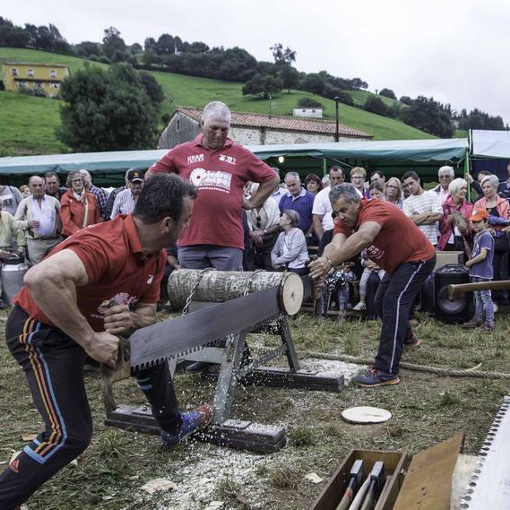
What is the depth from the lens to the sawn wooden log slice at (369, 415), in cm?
432.0
